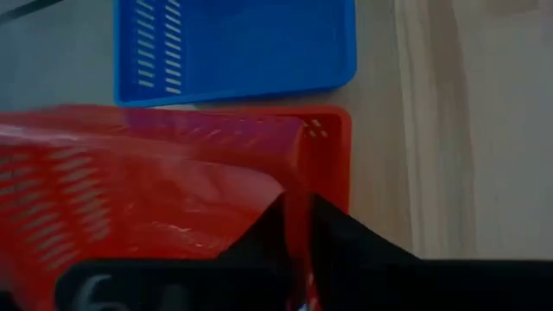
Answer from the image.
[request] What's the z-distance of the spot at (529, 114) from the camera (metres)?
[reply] About 0.265 metres.
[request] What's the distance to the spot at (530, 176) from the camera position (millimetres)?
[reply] About 265 millimetres.
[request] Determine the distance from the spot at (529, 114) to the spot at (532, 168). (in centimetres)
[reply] About 5.1 centimetres.
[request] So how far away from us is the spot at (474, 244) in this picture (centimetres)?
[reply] About 28.0 centimetres.
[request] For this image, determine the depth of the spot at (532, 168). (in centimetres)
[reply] About 26.5 centimetres.
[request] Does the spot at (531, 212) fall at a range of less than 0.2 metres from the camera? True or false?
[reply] False.
